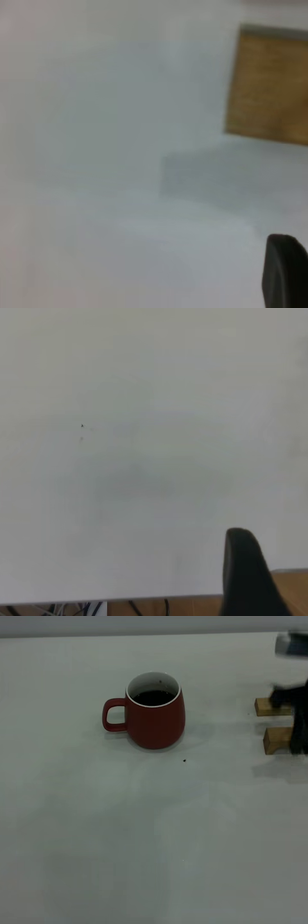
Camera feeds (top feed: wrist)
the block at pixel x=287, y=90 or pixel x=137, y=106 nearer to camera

the block at pixel x=287, y=90

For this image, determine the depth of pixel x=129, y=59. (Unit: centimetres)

17.7 centimetres

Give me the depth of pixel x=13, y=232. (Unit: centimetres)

23.0 centimetres

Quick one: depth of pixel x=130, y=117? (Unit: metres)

0.188 metres

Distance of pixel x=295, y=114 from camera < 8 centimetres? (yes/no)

no

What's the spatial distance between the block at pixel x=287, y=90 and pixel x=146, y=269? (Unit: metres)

0.128 metres

